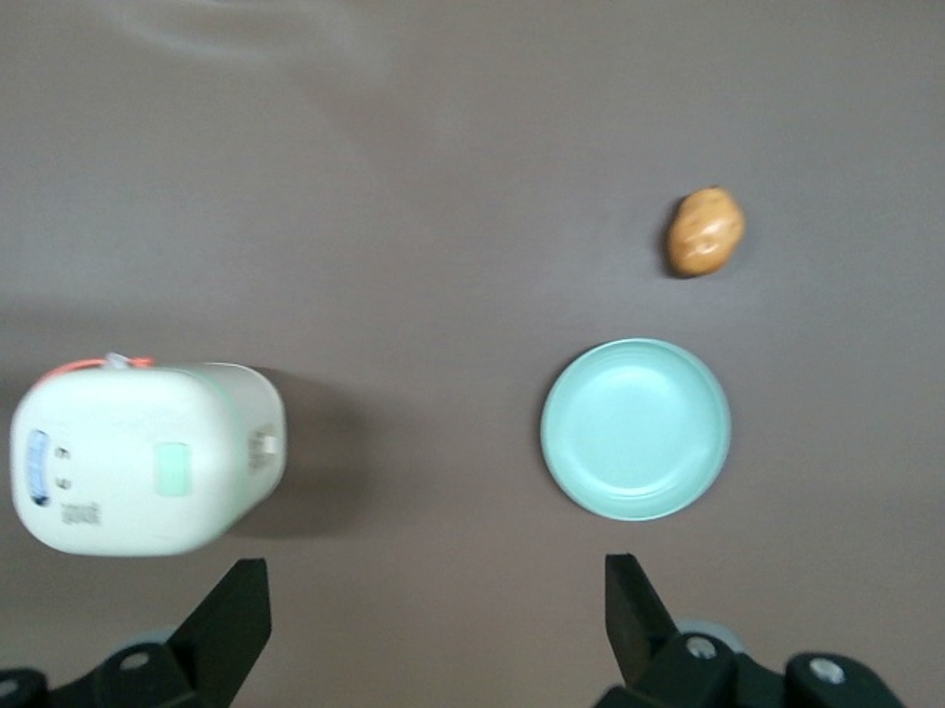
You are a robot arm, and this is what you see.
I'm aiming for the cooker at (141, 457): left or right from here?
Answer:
left
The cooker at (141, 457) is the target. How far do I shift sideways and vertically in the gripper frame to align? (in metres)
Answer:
Left: 0.272m / down: 0.072m.
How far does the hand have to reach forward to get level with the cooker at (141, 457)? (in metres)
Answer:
Approx. 0.304m.
